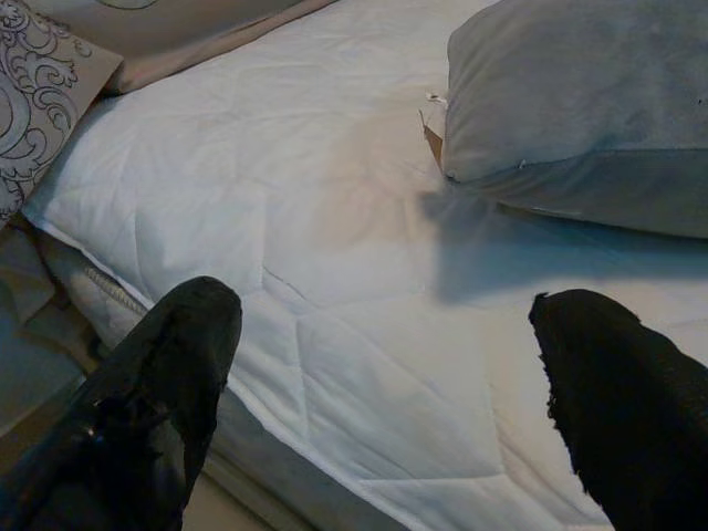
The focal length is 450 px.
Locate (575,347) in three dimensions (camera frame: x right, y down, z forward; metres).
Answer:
(0.042, 0.017, 0.086)

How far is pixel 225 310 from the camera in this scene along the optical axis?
9.5 centimetres

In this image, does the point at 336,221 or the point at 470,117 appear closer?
the point at 470,117

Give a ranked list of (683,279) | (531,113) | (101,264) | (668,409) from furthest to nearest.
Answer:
(101,264) > (683,279) > (531,113) > (668,409)

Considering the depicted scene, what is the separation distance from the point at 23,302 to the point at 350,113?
45.6 centimetres

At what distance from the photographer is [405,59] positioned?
1.791 feet

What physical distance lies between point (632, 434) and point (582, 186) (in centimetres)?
20.1

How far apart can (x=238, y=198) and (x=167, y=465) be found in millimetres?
330

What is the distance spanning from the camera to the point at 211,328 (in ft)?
0.287

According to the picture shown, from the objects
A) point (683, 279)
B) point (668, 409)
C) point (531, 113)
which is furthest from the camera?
point (683, 279)

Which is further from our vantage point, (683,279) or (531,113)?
(683,279)

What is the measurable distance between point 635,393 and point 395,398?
0.218m

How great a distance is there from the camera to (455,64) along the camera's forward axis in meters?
0.319

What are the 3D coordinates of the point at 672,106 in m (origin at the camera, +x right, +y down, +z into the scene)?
(0.155, -0.075, 0.220)

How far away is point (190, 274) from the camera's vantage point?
35.0cm

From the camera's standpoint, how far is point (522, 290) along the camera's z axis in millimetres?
298

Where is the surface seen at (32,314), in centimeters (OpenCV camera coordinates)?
(-40.9, 7.0, 56.4)

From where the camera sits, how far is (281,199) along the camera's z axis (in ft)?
1.213

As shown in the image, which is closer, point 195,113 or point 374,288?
point 374,288

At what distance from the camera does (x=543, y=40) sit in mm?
247

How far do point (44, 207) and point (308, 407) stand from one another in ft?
1.078

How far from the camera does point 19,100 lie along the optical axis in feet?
1.247

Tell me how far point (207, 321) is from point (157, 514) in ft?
0.111
